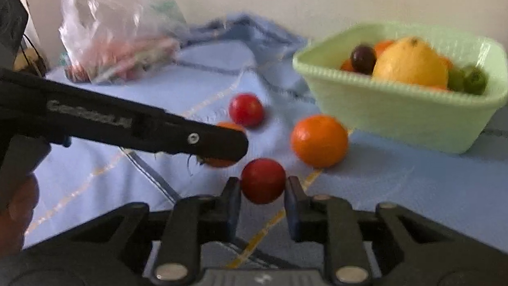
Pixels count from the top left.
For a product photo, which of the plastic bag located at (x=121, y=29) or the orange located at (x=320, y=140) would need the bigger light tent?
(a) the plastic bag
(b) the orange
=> a
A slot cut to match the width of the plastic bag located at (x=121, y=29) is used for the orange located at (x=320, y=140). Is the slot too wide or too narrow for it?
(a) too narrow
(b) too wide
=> b
